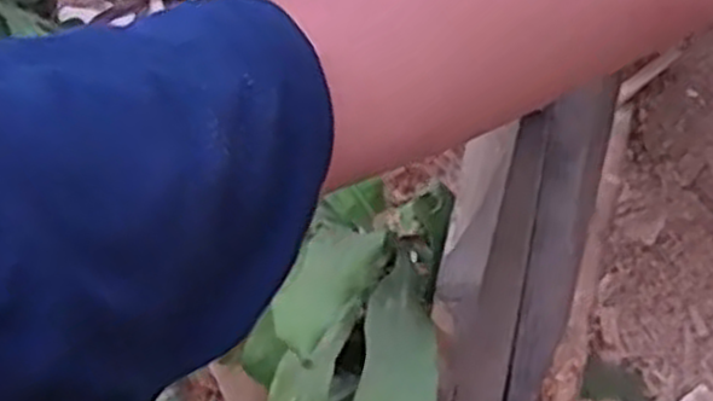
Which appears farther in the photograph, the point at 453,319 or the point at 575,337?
the point at 575,337

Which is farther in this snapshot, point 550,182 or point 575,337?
point 575,337

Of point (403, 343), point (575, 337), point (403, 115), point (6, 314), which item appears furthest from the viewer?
point (575, 337)

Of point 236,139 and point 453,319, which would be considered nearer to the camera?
point 236,139

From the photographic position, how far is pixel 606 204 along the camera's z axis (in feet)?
3.739

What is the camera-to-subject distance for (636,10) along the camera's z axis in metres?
0.401

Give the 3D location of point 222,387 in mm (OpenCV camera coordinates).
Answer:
(-163, 228, 1158)

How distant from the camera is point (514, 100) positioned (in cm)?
41.9

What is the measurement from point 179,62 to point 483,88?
0.464ft

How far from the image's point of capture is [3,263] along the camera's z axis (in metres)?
0.234

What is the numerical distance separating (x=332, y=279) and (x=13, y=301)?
1.834 ft

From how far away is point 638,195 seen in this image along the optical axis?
132.1cm

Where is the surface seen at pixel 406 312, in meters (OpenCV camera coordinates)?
(0.047, 0.105, 0.888)

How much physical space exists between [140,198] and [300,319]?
1.654 feet

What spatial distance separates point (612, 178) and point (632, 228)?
160 mm

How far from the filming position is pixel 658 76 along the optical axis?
1.325 metres

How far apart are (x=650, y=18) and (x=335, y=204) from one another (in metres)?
0.570

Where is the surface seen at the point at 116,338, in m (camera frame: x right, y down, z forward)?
(-0.068, 0.039, 0.270)

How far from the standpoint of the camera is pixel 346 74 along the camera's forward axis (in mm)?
382

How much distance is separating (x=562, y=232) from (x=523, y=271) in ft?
0.189

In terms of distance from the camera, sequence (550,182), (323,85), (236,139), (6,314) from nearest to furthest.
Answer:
(6,314), (236,139), (323,85), (550,182)

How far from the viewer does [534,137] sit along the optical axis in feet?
2.404

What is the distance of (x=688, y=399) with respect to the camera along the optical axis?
124.6 centimetres
